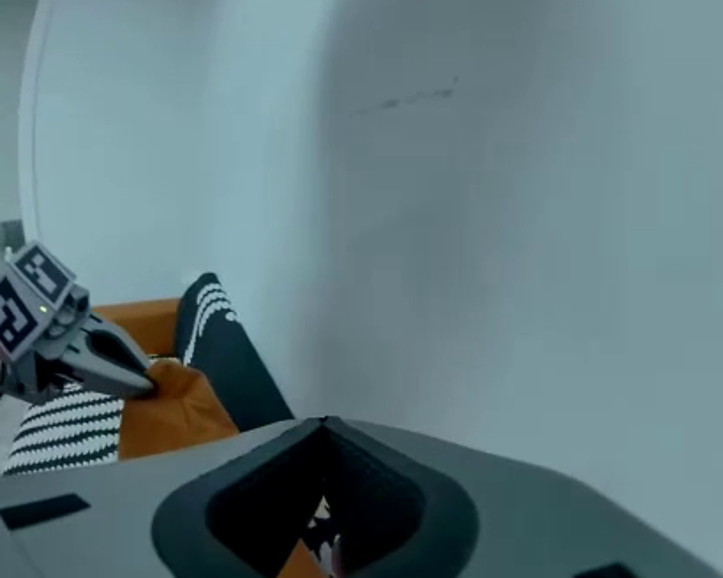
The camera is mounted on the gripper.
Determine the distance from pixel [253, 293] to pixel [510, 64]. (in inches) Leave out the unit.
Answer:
17
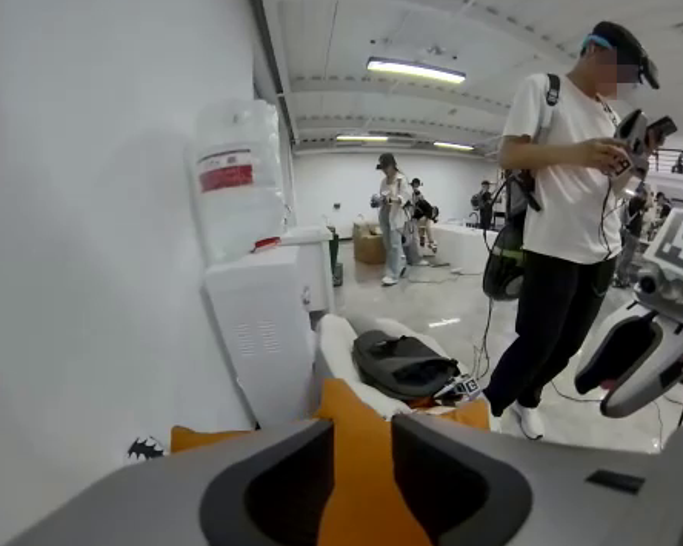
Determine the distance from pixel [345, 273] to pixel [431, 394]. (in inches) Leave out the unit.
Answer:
101
